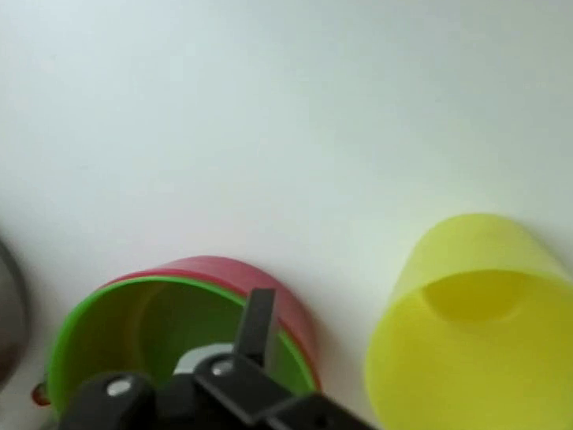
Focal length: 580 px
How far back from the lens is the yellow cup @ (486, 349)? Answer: 23.3cm
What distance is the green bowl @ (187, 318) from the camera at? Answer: 28.5cm
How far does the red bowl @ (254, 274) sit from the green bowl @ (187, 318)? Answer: 4.8cm
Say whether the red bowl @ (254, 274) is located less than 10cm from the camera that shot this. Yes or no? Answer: No
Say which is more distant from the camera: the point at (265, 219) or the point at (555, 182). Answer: The point at (265, 219)
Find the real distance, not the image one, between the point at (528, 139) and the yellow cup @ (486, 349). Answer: 8.7cm
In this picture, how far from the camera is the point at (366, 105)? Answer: 23.7cm
